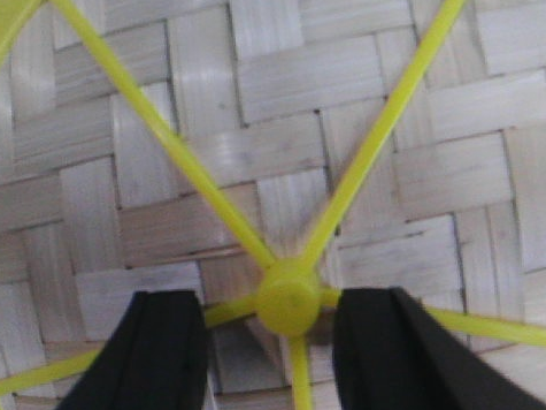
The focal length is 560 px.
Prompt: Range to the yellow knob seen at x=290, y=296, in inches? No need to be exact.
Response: 5 inches or so.

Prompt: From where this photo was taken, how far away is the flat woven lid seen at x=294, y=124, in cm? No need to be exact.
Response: Depth: 13 centimetres.

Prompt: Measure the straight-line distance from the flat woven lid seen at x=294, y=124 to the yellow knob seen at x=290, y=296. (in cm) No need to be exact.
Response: Straight line: 4 centimetres.

